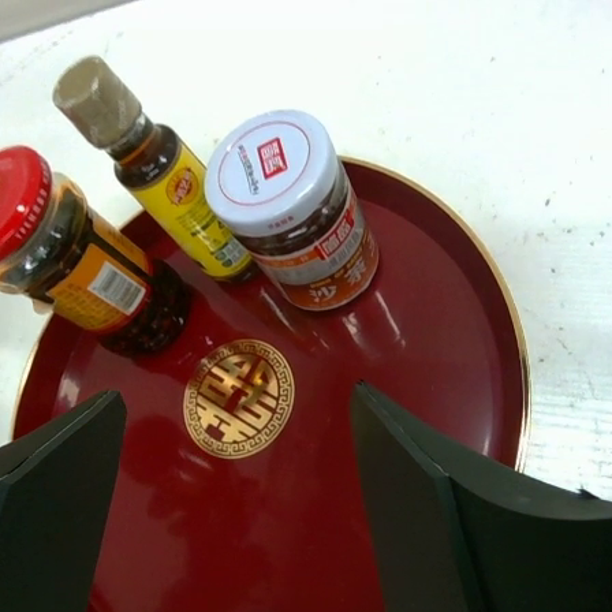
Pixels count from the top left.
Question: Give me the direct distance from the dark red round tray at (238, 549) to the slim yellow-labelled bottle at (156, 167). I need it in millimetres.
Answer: 195 mm.

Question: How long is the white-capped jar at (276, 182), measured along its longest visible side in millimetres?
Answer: 105 mm.

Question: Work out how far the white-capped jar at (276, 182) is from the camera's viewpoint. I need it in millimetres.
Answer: 230 mm.

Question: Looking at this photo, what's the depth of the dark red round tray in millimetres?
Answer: 276 mm.

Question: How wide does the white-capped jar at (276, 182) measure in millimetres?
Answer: 56 mm.

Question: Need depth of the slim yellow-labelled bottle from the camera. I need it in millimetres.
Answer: 253 mm.

